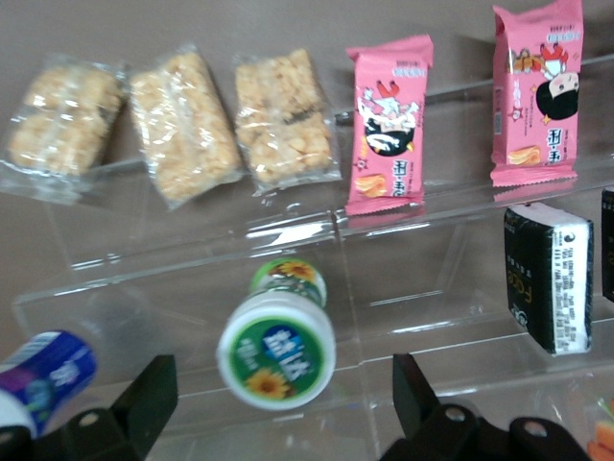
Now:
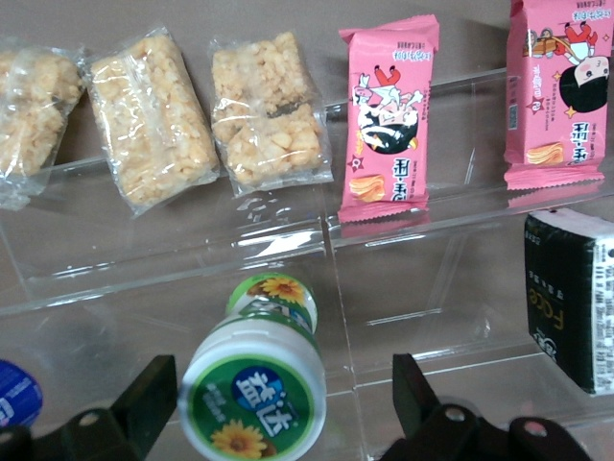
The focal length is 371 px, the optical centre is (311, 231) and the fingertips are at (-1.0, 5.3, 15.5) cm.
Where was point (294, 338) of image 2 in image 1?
[308, 305]
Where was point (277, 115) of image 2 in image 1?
[293, 122]
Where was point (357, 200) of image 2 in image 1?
[362, 195]
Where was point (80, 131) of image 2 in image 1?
[119, 135]
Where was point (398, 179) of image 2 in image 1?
[397, 177]
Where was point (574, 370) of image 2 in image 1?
[539, 334]
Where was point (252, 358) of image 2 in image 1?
[277, 319]
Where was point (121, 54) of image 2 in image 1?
[157, 69]
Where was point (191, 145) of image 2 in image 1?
[219, 149]
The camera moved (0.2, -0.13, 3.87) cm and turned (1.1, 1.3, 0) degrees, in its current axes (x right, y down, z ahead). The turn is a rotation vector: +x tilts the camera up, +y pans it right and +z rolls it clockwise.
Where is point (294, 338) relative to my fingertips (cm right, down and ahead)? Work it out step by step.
Match in image 1: (308, 305)
Lens distortion: small
Without the rotation = (308, 305) rotated by (-1.1, -1.3, 0) degrees = (300, 312)
Shift in y = 312 − 338 = -26 px
Pixels from centre = 312 − 231 = 81 px
Depth = (focal length × move down − pixels from centre × move ahead) / shift = (371 × (-0.13) − 81 × 3.87) / (-26) = (-48.23 − 313.47) / (-26) = -361.7 / (-26) = 13.9 cm
Right of the camera = (x − centre x) × depth / focal length = (294 − 311) × 13.9 / 371 = -0.6 cm
Down from the camera = (y − centre y) × depth / focal length = (338 − 231) × 13.9 / 371 = 4.0 cm
Offset = (right, down, depth) − fingertips = (-0.6, 4.0, 13.9) − (-1.0, 5.3, 15.5) = (0.4, -1.3, -1.6) cm
Would the fingertips close on that exact spot? maybe
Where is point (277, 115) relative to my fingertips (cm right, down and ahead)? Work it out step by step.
Match in image 1: (293, 122)
Lens distortion: small, but there's too little parallax to triangulate reliably
Depth by eye ≈ 23.5 cm
Right of the camera = (x − centre x) × depth / focal length = (277 − 311) × 23.5 / 371 = -2.2 cm
Down from the camera = (y − centre y) × depth / focal length = (115 − 231) × 23.5 / 371 = -7.3 cm
Offset = (right, down, depth) − fingertips = (-2.2, -7.3, 23.5) − (-1.0, 5.3, 15.5) = (-1.2, -12.6, 8.0) cm
Would the fingertips close on that exact spot? no
